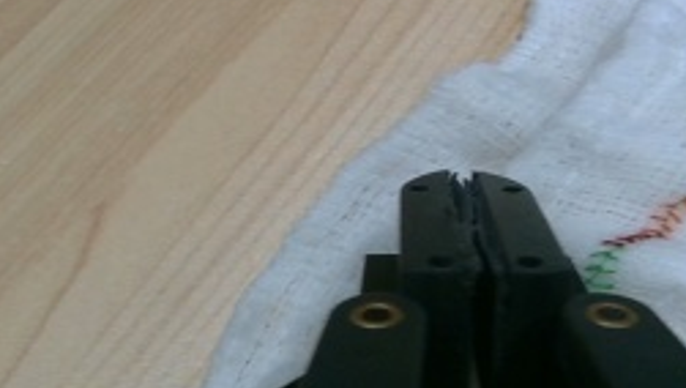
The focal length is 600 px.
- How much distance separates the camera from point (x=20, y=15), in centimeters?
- 16.9 centimeters
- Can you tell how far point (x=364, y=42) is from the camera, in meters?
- 0.141 meters
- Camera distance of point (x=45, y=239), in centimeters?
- 13.6 centimeters
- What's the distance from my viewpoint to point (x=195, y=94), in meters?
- 0.145 meters
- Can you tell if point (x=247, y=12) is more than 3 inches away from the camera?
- Yes
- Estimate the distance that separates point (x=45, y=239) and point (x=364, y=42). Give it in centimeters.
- 8.2 centimeters
